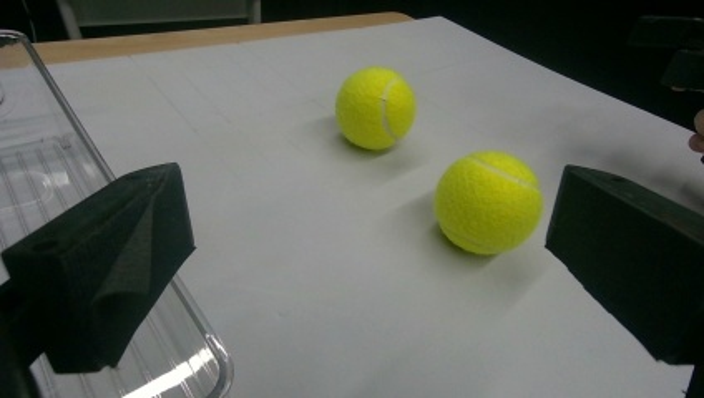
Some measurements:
Can you tell whether the tennis ball at x=487, y=203 is broader than 4 inches? Reply YES or NO.
=> NO.
Please report the distance between the lens and the tennis ball at x=487, y=203. In inches, please. Roughly is fine. Reply in plain English.
=> The photo places the tennis ball at x=487, y=203 at a depth of 8 inches.
